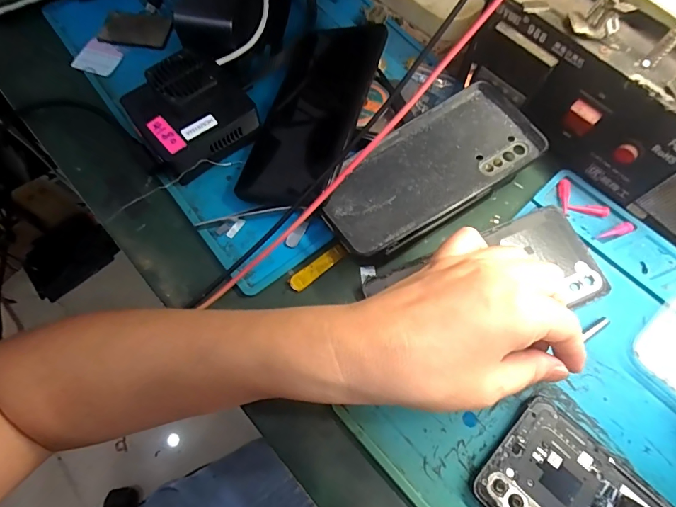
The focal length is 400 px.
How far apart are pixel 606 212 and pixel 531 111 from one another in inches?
3.58

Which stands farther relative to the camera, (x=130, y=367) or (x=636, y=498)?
(x=636, y=498)

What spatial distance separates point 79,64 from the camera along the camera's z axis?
0.330 meters

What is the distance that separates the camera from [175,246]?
281mm

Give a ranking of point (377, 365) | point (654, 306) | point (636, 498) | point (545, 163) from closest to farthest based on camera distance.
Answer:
point (377, 365), point (636, 498), point (654, 306), point (545, 163)

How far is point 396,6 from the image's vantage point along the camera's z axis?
1.209ft

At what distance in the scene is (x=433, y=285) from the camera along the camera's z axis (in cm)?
20.6

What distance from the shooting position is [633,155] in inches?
10.24

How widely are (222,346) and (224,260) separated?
0.307 ft

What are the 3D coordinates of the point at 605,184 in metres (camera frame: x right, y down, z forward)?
(0.192, -0.050, 0.294)

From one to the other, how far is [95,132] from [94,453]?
0.866 m

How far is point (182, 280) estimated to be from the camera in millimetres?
273

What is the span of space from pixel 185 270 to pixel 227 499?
11.86 inches

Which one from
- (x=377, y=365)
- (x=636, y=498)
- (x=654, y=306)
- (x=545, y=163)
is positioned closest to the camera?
(x=377, y=365)

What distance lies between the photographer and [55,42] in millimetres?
341

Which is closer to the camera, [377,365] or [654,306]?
[377,365]

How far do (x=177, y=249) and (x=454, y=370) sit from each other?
0.201m

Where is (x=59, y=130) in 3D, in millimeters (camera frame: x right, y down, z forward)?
(-216, -95, 301)

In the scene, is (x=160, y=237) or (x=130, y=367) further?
(x=160, y=237)

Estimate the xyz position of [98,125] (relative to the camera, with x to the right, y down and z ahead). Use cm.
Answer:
(-18.4, -9.8, 29.9)

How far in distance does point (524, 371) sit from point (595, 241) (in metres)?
0.132

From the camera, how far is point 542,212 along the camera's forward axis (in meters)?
0.294

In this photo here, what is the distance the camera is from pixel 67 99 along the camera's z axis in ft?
1.058
